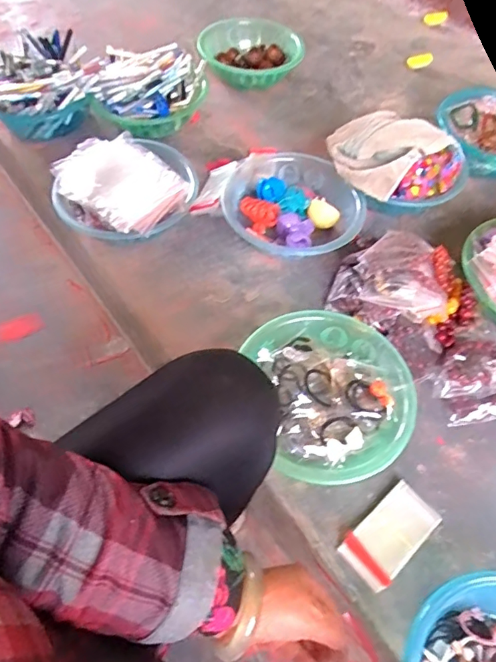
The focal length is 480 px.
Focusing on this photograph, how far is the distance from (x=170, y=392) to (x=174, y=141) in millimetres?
694

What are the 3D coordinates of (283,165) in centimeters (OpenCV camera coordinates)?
(6.5, -30.0, 86.6)

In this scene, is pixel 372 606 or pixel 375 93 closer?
pixel 372 606

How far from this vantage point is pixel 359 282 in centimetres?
73.6

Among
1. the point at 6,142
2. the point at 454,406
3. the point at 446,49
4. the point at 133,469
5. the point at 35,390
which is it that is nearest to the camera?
the point at 133,469

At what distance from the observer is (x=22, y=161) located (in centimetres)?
104.2

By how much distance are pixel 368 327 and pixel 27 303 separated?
0.70 metres

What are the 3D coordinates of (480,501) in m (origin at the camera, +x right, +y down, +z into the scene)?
(0.304, 0.222, 0.623)

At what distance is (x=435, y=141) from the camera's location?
32.59 inches

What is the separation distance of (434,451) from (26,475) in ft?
1.75

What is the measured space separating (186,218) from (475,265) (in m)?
0.48

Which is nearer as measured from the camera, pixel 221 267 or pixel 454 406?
pixel 454 406

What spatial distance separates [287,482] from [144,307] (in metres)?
0.35

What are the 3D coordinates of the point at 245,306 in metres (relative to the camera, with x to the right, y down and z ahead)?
(-0.004, -0.039, 0.773)

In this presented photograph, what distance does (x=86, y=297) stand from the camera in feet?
3.25

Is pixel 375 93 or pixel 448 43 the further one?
pixel 448 43

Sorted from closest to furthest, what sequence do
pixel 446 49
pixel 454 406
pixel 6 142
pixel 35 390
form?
pixel 454 406
pixel 35 390
pixel 6 142
pixel 446 49

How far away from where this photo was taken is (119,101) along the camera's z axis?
91.5 centimetres

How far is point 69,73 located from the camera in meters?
0.90

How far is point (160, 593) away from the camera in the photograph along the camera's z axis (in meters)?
0.33

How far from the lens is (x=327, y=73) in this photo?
3.644 ft

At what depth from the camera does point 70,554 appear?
30.6 centimetres

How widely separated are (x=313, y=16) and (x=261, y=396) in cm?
125.7
